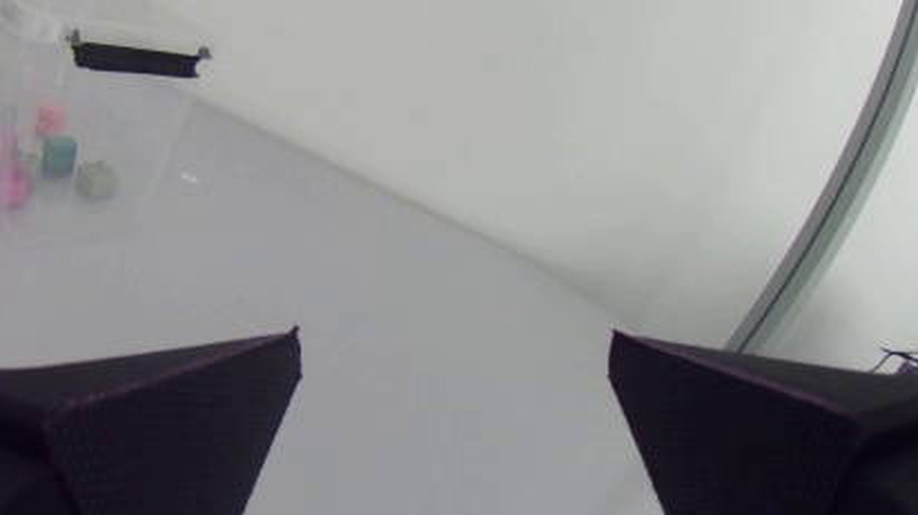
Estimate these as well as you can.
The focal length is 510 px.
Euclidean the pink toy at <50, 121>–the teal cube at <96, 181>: 7.9 cm
